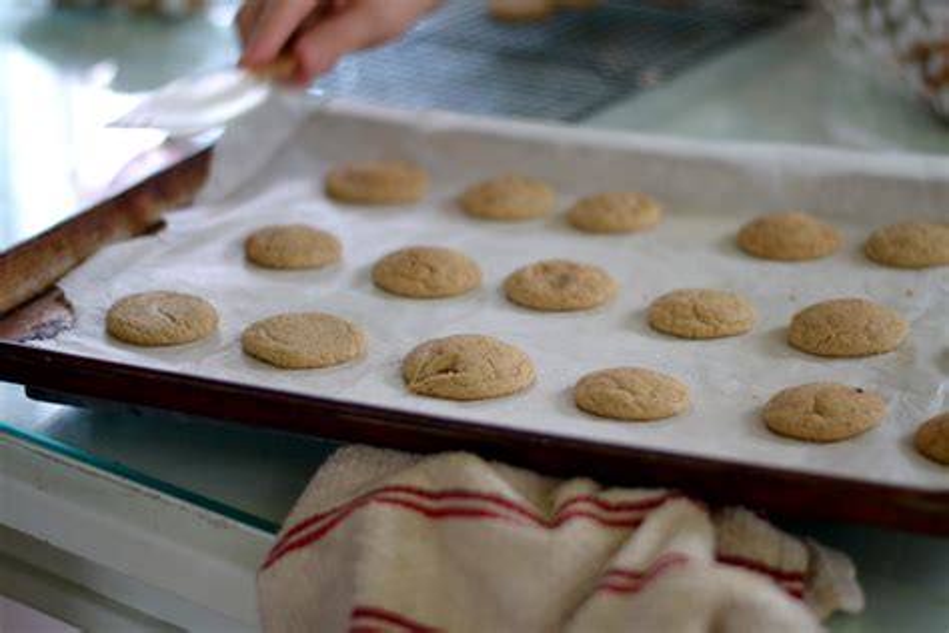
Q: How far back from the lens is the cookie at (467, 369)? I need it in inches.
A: Maybe 39.4 inches.
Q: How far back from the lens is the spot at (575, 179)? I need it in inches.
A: Maybe 49.7 inches.
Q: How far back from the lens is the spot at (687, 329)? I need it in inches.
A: Maybe 41.9 inches.
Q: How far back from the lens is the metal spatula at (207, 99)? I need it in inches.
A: Maybe 45.3 inches.
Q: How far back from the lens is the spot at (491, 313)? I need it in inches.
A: Maybe 43.6 inches.
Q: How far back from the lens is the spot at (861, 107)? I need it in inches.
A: Maybe 56.5 inches.
